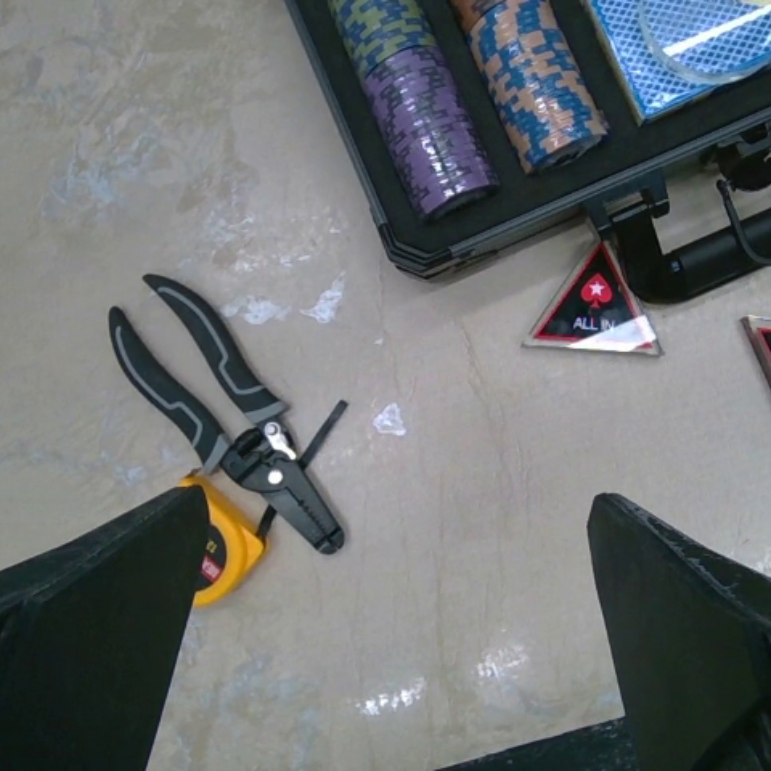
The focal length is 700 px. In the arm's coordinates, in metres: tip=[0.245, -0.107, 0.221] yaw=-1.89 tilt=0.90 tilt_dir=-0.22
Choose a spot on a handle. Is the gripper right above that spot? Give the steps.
Handle: pixel (198, 314)
Going straight down, the gripper lands at: (465, 459)
Error right in the image: about -0.139 m
Error up in the image: about 0.075 m
Image right, in the arm's axes = (cos(yaw), sin(yaw)) = (cos(-1.89), sin(-1.89)) = (-0.314, -0.949)
Image up, in the arm's axes = (-sin(yaw), cos(yaw)) = (0.949, -0.314)
Move = error right * image right + error up * image up = -0.139 * (-0.314, -0.949) + 0.075 * (0.949, -0.314) = (0.115, 0.108) m
New position = tip + move = (0.245, -0.107) + (0.115, 0.108) = (0.360, 0.001) m
Distance to move = sqrt(0.115^2 + 0.108^2) = 0.158 m
Lined up (within 0.02 m)? 0.158 >= 0.02, so no
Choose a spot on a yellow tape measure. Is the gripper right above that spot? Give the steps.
Yellow tape measure: pixel (235, 546)
Going straight down, the gripper lands at: (465, 459)
Error right in the image: about -0.115 m
Error up in the image: about -0.044 m
Image right, in the arm's axes = (cos(yaw), sin(yaw)) = (cos(-1.89), sin(-1.89)) = (-0.314, -0.949)
Image up, in the arm's axes = (-sin(yaw), cos(yaw)) = (0.949, -0.314)
Move = error right * image right + error up * image up = -0.115 * (-0.314, -0.949) + (-0.044) * (0.949, -0.314) = (-0.006, 0.123) m
New position = tip + move = (0.245, -0.107) + (-0.006, 0.123) = (0.239, 0.016) m
Distance to move = sqrt((-0.006)^2 + 0.123^2) = 0.123 m
Lined up (within 0.02 m)? 0.123 >= 0.02, so no
